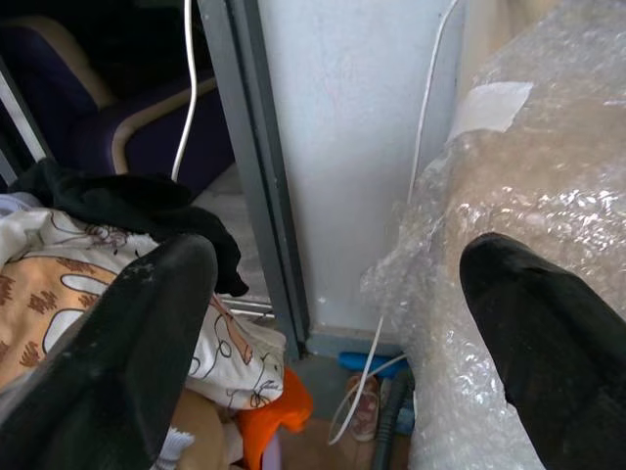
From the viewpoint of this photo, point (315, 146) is 0.821 m away.
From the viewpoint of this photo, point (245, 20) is 0.660 m away.
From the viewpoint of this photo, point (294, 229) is 0.954 m away.
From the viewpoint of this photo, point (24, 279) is 0.248 m away.
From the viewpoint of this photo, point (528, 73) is 0.209 m away.
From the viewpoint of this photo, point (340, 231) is 0.921 m away.
